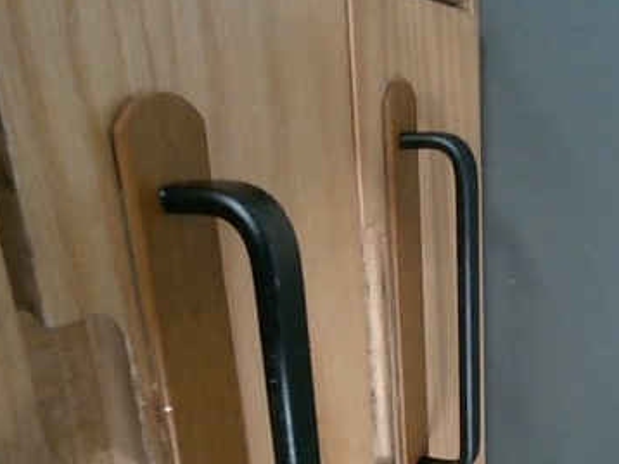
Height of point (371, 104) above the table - 6.0 inches
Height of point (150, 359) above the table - 11.7 inches
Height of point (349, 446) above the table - 7.7 inches
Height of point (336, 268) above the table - 7.6 inches
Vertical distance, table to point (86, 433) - 12.5 inches
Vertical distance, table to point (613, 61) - 0.0 inches
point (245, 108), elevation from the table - 9.5 inches
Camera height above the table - 16.3 inches
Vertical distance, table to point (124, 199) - 11.7 inches
